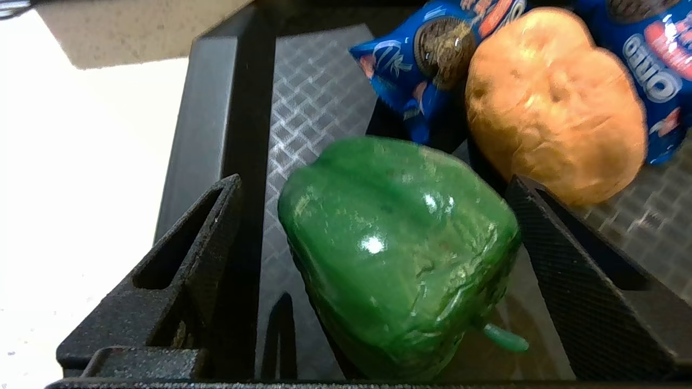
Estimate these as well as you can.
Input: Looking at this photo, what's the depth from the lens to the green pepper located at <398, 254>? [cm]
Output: ~10.2 centimetres.
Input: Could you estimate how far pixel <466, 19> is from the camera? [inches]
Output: ~5.9 inches.
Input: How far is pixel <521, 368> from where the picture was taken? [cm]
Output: ~15.3 centimetres.
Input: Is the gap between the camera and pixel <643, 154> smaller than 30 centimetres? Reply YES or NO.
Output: YES.
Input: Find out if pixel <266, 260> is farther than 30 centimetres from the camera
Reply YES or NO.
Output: NO.
